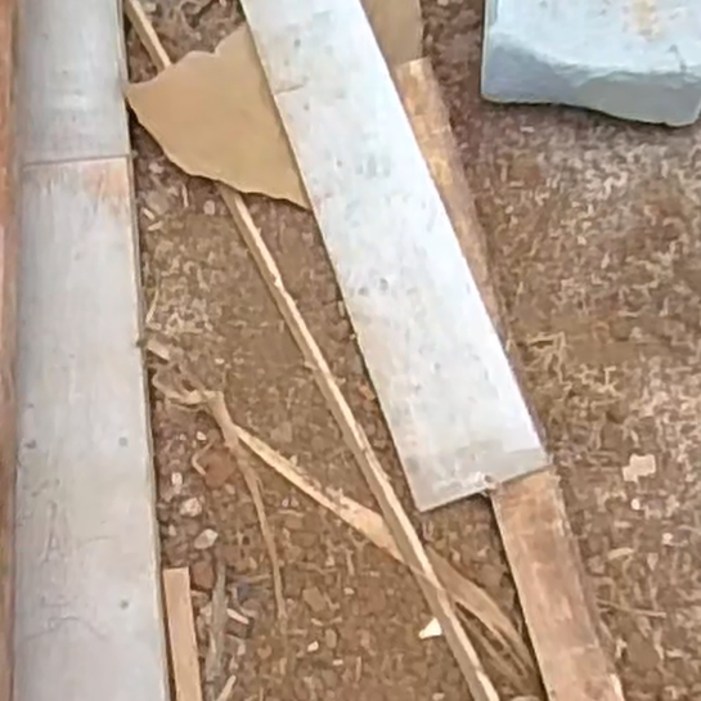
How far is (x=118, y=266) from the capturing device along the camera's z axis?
90.3cm

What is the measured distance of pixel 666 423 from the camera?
3.026 ft

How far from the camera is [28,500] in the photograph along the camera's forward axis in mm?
812

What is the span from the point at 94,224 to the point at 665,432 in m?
0.552

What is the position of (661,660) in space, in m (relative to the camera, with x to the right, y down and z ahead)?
(0.251, 0.251, 0.859)

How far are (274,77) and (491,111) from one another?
224 millimetres

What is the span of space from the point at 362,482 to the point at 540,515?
15.4 cm

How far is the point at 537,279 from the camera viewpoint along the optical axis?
960mm

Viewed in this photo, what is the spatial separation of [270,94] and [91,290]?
0.291m

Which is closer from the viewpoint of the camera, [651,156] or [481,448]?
[481,448]

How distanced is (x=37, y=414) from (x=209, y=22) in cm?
48.6

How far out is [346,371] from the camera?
0.923 metres

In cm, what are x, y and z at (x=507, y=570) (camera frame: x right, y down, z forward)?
(12.8, 18.2, 86.1)

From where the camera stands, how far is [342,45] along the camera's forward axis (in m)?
0.996

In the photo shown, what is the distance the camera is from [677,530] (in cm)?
89.6

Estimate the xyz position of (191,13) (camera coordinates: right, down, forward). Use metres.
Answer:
(-0.176, -0.372, 1.063)

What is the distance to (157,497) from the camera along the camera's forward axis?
86.7 cm

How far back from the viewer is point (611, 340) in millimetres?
945

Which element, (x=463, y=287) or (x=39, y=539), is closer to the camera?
(x=39, y=539)

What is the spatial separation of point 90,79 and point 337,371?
1.258 feet
